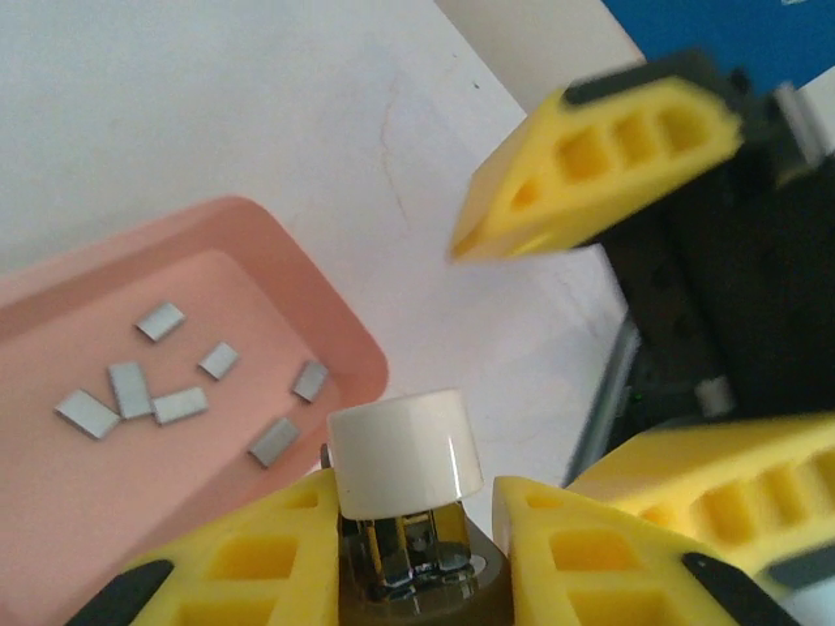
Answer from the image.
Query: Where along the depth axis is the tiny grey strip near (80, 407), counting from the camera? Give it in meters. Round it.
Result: 0.21 m.
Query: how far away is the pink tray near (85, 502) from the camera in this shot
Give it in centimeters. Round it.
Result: 20 cm.
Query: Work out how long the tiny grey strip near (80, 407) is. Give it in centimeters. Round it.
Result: 2 cm.
